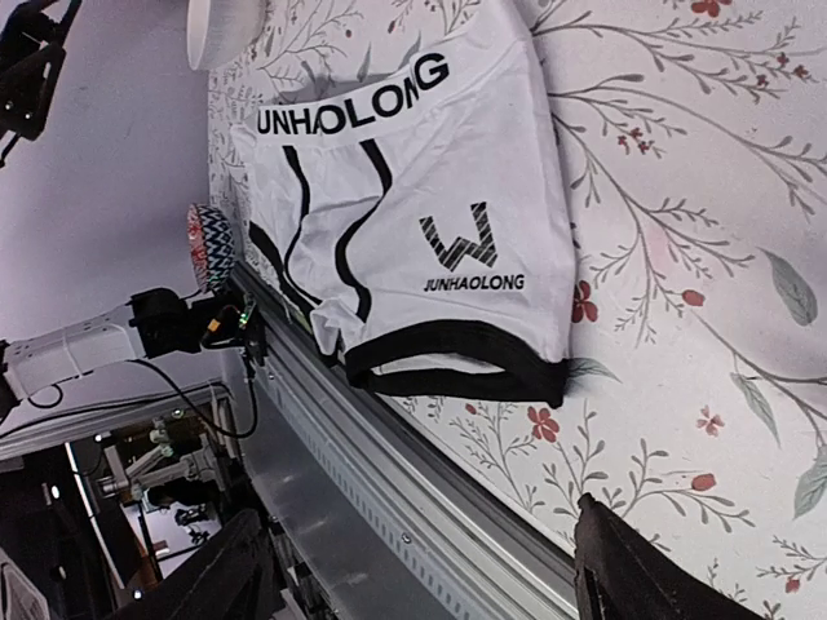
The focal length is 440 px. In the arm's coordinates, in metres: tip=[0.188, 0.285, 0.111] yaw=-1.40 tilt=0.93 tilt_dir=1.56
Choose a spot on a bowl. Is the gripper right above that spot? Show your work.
Bowl: at (222, 26)
Going straight down, the gripper lands at: (633, 392)
Error right in the image ≈ -0.336 m
Error up in the image ≈ 0.228 m
Image right, in the arm's axes = (cos(yaw), sin(yaw)) = (cos(-1.40), sin(-1.40)) = (0.170, -0.985)
Image up, in the arm's axes = (-sin(yaw), cos(yaw)) = (0.985, 0.170)
Move = error right · image right + error up · image up = -0.336 · (0.170, -0.985) + 0.228 · (0.985, 0.170) = (0.167, 0.370) m
Goal = tip + move = (0.188, 0.285) + (0.167, 0.370) = (0.355, 0.655) m
Length of the move = √(0.167² + 0.370²) = 0.406 m
Lined up (within 0.02 m)? 0.406 ≥ 0.02, so no
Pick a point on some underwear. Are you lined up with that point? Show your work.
Underwear: at (408, 225)
Going straight down, the gripper lands at: (633, 392)
Error right in the image ≈ -0.116 m
Error up in the image ≈ 0.053 m
Image right, in the arm's axes = (cos(yaw), sin(yaw)) = (cos(-1.40), sin(-1.40)) = (0.170, -0.985)
Image up, in the arm's axes = (-sin(yaw), cos(yaw)) = (0.985, 0.170)
Move = error right · image right + error up · image up = -0.116 · (0.170, -0.985) + 0.053 · (0.985, 0.170) = (0.032, 0.123) m
Goal = tip + move = (0.188, 0.285) + (0.032, 0.123) = (0.220, 0.408) m
Length of the move = √(0.032² + 0.123²) = 0.127 m
Lined up (within 0.02 m)? 0.127 ≥ 0.02, so no
